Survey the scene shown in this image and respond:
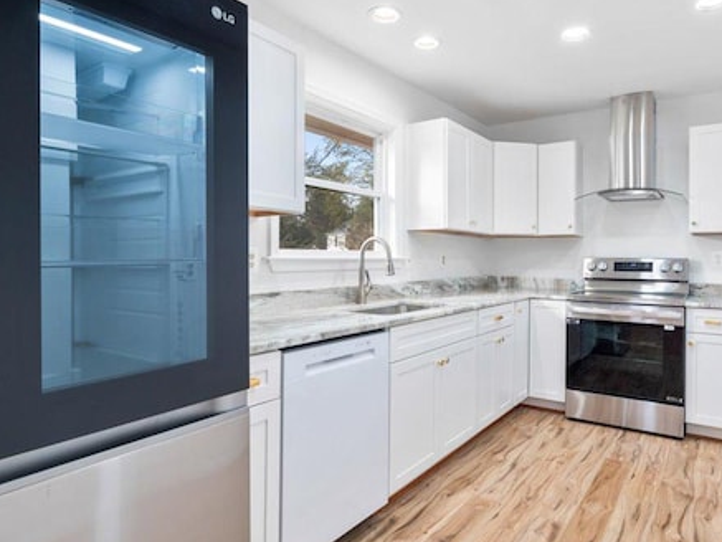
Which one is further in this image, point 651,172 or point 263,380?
point 651,172

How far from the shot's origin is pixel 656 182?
3670 millimetres

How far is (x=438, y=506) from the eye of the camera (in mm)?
2381

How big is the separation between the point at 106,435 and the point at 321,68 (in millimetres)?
2369

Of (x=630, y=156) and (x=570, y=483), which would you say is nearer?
(x=570, y=483)

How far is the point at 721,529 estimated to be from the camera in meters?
2.04

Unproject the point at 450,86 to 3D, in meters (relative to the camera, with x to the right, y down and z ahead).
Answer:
(0.68, -1.40, 3.61)

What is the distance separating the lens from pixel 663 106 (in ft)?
12.0

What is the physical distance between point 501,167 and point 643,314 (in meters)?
1.66

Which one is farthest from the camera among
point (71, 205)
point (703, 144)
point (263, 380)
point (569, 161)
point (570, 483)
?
point (569, 161)

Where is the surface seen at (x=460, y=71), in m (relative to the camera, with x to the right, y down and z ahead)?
(0.69, -1.38, 3.29)

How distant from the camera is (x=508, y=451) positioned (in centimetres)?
300

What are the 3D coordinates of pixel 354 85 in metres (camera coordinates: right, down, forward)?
(-0.03, -1.17, 3.06)

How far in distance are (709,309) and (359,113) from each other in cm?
262

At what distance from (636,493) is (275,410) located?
6.32 ft

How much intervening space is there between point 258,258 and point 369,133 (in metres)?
1.32

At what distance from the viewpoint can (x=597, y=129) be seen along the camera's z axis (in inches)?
159

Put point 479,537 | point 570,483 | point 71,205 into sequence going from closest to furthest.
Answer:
point 71,205 < point 479,537 < point 570,483

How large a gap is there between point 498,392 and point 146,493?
2.71 m

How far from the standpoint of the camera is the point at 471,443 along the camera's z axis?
3.13 metres

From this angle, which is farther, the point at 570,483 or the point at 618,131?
the point at 618,131

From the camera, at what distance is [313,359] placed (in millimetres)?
1868

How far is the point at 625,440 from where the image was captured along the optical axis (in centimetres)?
310
